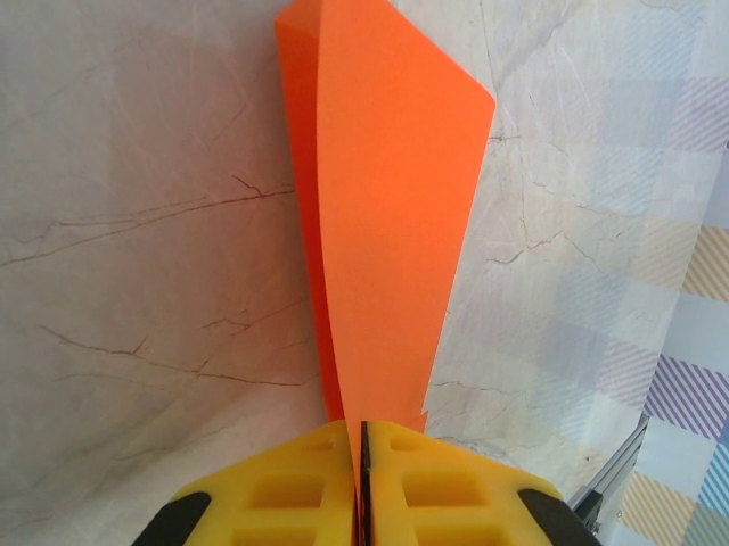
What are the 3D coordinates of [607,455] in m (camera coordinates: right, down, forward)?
(0.260, 0.189, 0.462)

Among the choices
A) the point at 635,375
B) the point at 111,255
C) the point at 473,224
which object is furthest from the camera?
the point at 635,375

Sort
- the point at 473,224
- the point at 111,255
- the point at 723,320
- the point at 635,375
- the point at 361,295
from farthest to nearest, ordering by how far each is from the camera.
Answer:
1. the point at 723,320
2. the point at 635,375
3. the point at 473,224
4. the point at 361,295
5. the point at 111,255

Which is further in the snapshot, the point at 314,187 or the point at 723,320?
the point at 723,320

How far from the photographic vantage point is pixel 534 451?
0.910ft

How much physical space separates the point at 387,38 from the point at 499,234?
9.0 centimetres

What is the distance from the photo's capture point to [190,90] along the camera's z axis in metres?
0.08

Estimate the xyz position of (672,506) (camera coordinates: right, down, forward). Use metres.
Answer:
(0.421, 0.312, 0.593)

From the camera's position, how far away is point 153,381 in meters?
0.09

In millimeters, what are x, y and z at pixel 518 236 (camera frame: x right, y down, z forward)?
(66, -16, 183)

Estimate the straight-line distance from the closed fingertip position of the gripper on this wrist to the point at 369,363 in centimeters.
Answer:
4.1

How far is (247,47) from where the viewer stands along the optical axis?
0.08 meters

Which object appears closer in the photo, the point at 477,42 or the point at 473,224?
the point at 477,42

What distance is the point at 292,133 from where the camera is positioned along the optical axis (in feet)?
0.31

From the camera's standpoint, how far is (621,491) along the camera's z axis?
57.7cm

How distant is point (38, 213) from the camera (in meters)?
0.07

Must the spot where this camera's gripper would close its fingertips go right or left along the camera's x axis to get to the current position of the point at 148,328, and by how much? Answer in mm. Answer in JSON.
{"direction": "left", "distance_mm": 40}

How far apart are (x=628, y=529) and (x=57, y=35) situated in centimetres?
81.4

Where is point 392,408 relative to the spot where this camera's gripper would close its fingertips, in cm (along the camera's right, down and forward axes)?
(1.0, 0.9, 5.4)

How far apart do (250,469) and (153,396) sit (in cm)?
3.2

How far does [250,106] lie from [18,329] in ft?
0.18

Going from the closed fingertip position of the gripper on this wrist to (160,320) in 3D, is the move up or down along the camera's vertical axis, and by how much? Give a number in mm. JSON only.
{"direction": "up", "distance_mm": 26}

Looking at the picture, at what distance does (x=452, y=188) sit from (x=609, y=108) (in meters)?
0.13

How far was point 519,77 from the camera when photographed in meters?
0.15

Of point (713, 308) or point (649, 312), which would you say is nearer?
point (649, 312)

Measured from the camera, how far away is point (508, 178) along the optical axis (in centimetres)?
16.5

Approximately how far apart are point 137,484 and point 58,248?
0.05 metres
